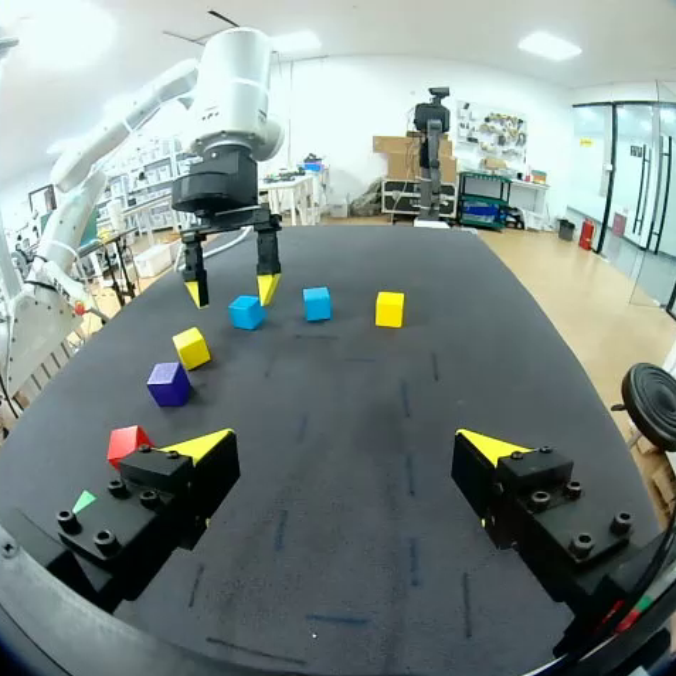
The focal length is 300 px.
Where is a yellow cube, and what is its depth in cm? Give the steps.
Position in the image: (390, 306)
Edge pixels: (389, 292), (389, 328)
Size in pixels = 328 - 292 = 36 px
True size ≈ 4.1 cm
Depth = focal length · true size / size in pixels = 300 · 4.1 / 36 = 34.2 cm
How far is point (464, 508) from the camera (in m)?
0.164
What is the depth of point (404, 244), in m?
0.603
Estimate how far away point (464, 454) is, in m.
0.096
